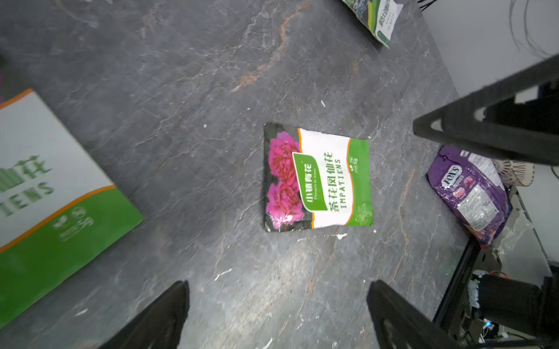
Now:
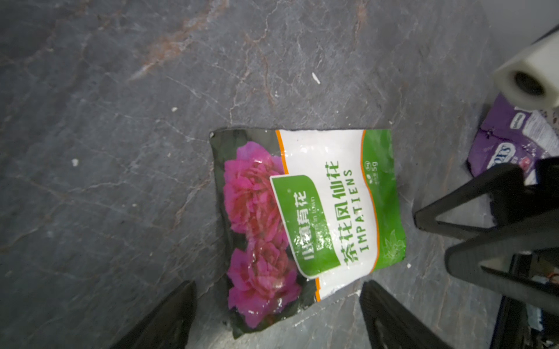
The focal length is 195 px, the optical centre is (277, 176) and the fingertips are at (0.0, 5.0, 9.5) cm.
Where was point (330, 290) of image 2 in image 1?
[320, 224]
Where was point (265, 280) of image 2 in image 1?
[285, 203]
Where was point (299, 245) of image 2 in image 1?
[304, 192]
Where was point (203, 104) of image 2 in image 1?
[262, 108]
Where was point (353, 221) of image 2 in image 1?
[338, 188]
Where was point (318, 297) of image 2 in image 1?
[312, 226]
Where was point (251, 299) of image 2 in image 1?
[278, 211]
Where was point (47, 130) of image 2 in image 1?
[196, 109]
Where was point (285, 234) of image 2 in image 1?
[297, 184]
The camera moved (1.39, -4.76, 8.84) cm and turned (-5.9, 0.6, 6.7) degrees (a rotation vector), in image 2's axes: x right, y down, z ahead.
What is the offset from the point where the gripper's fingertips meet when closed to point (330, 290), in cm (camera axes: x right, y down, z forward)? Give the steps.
Same point in image 1: (320, 224)
Lens distortion: small
Corrected for the turn = (320, 224) rotated by (5.9, -0.6, -6.7) degrees = (321, 198)
Shift in y = 198 - 290 = -92 px
Pixels from centre = 198 - 176 = 22 px
Depth = (focal length * move down - pixels from centre * move ahead) / shift = (195 * (-4.76) - 22 * 8.84) / (-92) = (-928.2 - 194.48) / (-92) = -1122.68 / (-92) = 12.2 cm
Right of the camera ~ 3.4 cm
Down from the camera ~ 6.6 cm
From the fingertips = (right, down, depth) - fingertips = (3.4, 6.6, 12.2) - (0.0, 5.0, 9.5) = (3.4, 1.6, 2.7) cm
If I closed now, would that point be between the fingertips? no
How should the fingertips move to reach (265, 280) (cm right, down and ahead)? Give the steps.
Same point in image 1: (285, 203)
Lens distortion: small
Corrected for the turn = (285, 203) rotated by (5.9, -0.6, -6.7) degrees = (285, 182)
Shift in y = 182 - 280 = -98 px
Pixels from centre = 182 - 176 = 6 px
Depth = (focal length * move down - pixels from centre * move ahead) / shift = (195 * (-4.76) - 6 * 8.84) / (-98) = (-928.2 - 53.04) / (-98) = -981.24 / (-98) = 10.0 cm
Right of the camera ~ -0.6 cm
Down from the camera ~ 5.0 cm
From the fingertips = (right, down, depth) - fingertips = (-0.6, 5.0, 10.0) - (0.0, 5.0, 9.5) = (-0.6, 0.0, 0.5) cm
If I closed now, would that point be between the fingertips? yes
